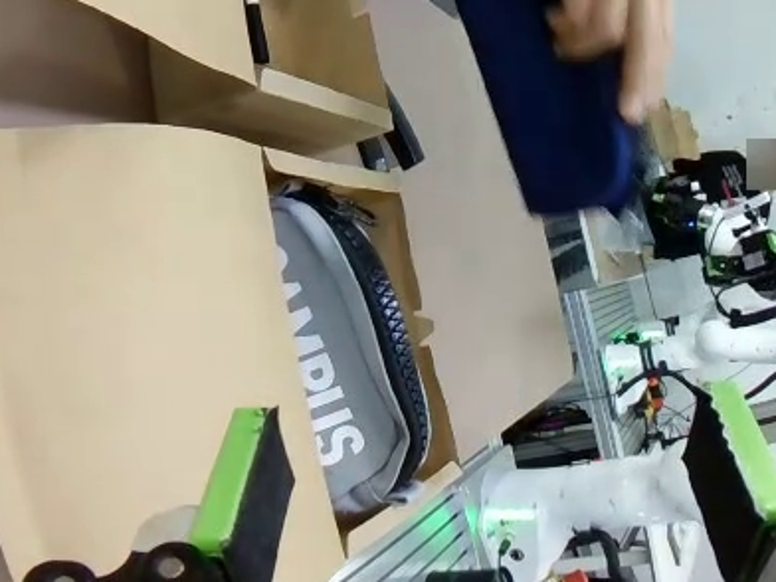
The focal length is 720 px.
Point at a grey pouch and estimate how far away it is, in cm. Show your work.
Location: (363, 385)
Edge pixels: (322, 193), (388, 501)
Apparent size = sqrt((388 - 322)^2 + (501 - 193)^2) = 315 px
True size ≈ 20.4 cm
Depth = focal length * true size / apparent size = 720 * 20.4 / 315 = 46.6 cm
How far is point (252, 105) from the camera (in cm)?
42.9
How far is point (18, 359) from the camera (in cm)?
23.7
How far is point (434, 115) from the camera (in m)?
0.891
